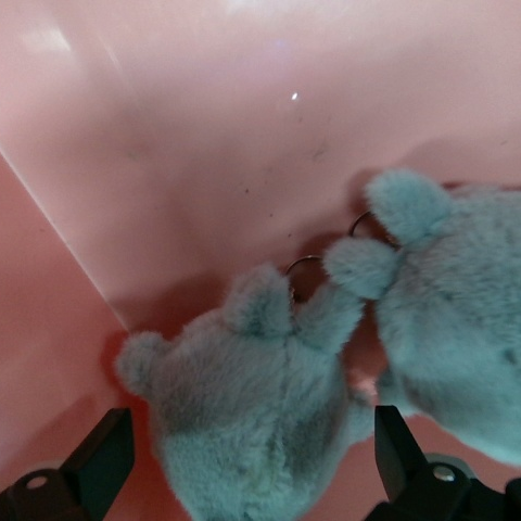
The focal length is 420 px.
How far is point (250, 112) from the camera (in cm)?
14.7
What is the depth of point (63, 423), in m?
0.155
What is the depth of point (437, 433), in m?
0.189
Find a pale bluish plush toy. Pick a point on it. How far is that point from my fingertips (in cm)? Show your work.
Where the fingertips would meet: pixel (253, 415), depth ≈ 16.4 cm
Pale bluish plush toy: pixel (255, 413), depth ≈ 14.3 cm
Forward = object depth - fingertip depth = 14.3 - 16.4 = -2.1 cm
Right of the fingertips ≈ 0.2 cm
Down from the fingertips ≈ -0.8 cm
Total distance = √(forward² + right² + down²) = √((-2.1)² + 0.2² + (-0.8)²) = 2.3 cm
